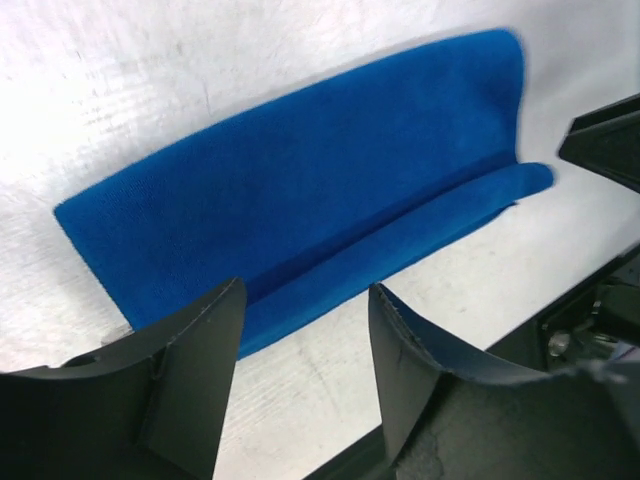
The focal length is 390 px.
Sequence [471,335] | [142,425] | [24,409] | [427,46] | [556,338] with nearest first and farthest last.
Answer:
1. [24,409]
2. [142,425]
3. [427,46]
4. [471,335]
5. [556,338]

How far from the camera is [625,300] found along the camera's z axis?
15.61 inches

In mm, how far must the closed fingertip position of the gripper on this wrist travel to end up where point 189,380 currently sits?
66

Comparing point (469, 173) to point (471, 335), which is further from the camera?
point (471, 335)

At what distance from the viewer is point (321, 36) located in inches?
9.28

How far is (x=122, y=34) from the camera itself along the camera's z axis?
193mm

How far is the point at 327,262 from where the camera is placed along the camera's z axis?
10.13 inches

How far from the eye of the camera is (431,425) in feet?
0.210

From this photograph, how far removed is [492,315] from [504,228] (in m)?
0.083

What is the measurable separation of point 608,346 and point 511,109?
1.031ft

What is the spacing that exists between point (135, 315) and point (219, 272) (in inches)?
1.98

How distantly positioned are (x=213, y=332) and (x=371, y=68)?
8.04 inches

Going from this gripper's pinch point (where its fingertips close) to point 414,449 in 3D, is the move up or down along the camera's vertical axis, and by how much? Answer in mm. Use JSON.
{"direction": "down", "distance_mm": 23}

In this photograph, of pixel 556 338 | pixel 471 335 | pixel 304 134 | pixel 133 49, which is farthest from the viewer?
pixel 556 338

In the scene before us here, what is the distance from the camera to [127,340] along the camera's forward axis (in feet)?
0.288

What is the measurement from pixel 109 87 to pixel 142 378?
0.594 feet

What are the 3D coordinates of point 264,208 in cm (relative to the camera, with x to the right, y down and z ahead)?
(-3.1, -2.1, 23.2)

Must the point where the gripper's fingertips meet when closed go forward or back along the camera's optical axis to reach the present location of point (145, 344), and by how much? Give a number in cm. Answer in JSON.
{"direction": "back", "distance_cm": 6.5}

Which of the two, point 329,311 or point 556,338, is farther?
point 556,338

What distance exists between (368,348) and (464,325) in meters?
0.102

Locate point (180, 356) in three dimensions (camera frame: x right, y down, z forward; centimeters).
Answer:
(-2.9, 2.4, 8.4)

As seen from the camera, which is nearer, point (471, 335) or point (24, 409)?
point (24, 409)

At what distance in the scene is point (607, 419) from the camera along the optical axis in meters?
0.031

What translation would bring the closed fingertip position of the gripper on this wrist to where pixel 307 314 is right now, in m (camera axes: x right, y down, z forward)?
(-0.002, 0.029, 0.109)

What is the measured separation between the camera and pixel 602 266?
42.7 centimetres

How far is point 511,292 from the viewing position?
0.370m

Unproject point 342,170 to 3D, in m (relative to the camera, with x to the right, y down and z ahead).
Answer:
(0.016, -0.047, 0.252)
